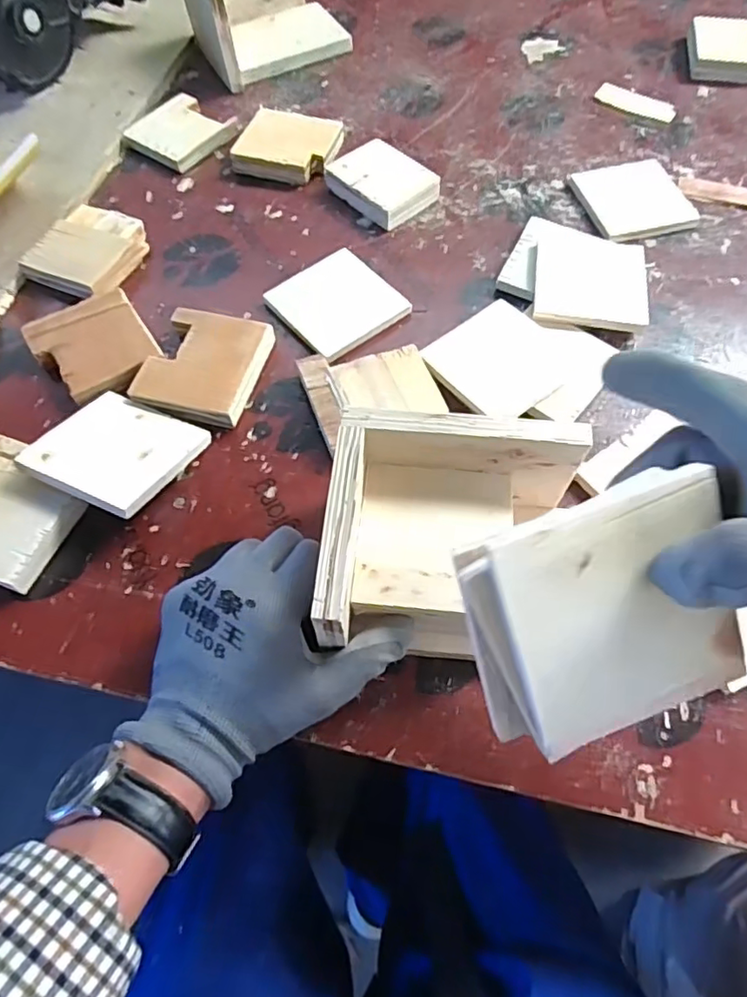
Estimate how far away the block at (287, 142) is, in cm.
59.3
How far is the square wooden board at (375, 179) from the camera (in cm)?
56.7
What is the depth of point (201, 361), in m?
0.453
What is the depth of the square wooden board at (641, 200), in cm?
56.3
